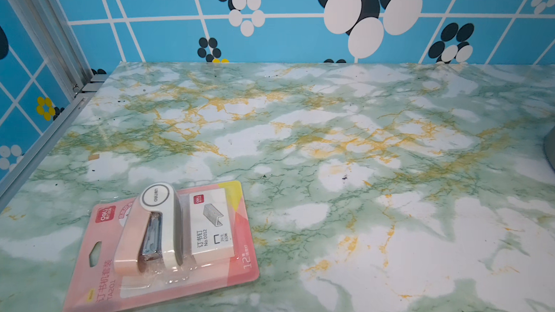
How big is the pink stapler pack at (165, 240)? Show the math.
Actual size: about 14.2 cm
Endpoints: (76, 261), (248, 221)
Size in the image = sqrt((248 - 76)^2 + (261 - 221)^2) = 177 px
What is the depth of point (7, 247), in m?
0.202
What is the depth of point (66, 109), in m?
0.382
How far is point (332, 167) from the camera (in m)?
0.259
